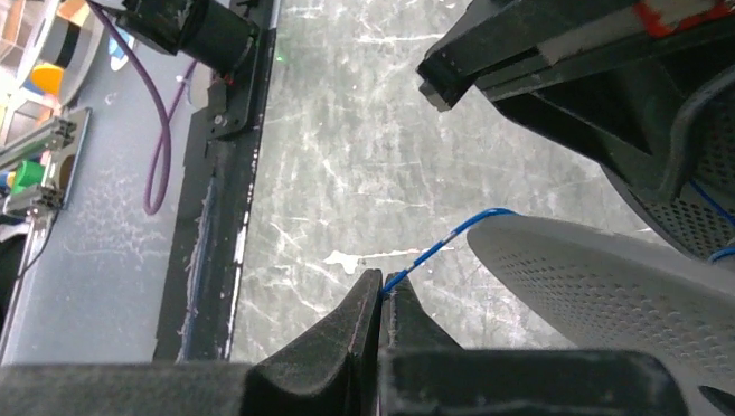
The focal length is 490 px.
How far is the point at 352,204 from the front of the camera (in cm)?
38.4

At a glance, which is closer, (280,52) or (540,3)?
(540,3)

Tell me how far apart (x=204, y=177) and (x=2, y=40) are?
2481 mm

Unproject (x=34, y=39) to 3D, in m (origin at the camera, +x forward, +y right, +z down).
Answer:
(0.878, -0.569, -0.288)

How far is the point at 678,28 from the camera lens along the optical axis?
0.245 feet

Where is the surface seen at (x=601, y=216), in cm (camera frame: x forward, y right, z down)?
(26.0, 13.0, 0.5)

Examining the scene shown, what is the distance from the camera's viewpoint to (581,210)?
268mm

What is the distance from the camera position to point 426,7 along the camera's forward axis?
392 millimetres

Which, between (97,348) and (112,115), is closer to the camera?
(97,348)

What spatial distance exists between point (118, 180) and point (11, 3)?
2381 millimetres

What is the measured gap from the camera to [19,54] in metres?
2.406

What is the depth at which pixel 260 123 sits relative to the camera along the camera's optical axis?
0.494 m

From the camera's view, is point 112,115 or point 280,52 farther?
point 112,115

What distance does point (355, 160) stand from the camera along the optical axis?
395mm

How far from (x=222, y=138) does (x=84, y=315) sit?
0.302 metres

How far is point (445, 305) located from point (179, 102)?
0.454m

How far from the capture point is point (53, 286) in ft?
2.322
